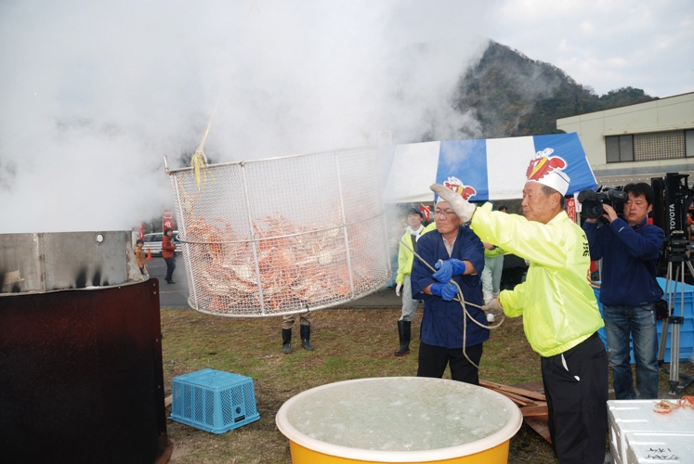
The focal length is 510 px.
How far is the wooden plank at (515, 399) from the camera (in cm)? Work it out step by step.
Edge pixels: (500, 391), (531, 405)
Actual span: about 30.6 cm
Apparent span = sqrt((531 - 500)^2 + (405 - 391)^2) = 34 px
Distance = focal length * actual span / apparent span = 510 * 30.6 / 34 = 459.0 cm
